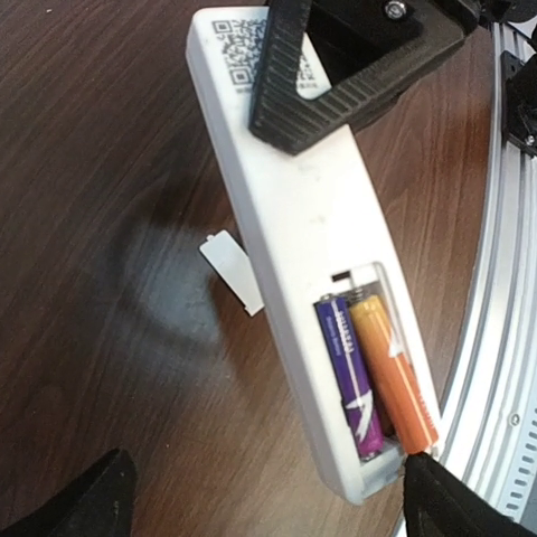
The bluish-purple battery at (333, 313) — how far ahead of the fingertips along the approach axis? Tell me briefly.
1.6 cm or so.

Estimate how far the bluish-purple battery at (333, 313) sits to the left or right of the gripper tips. Tell me briefly.
Should be 1.5 cm to the right.

how about the bluish-purple battery at (333, 313), up or down from the gripper axis in the gripper cam? Tell me briefly.
It's up.

What translation of the gripper, in its own frame, lands the fingertips on the orange-red battery at (391, 369)? Reply in plain English.
3.1 cm to the right, 2.9 cm up and 1.0 cm forward, relative to the hand.

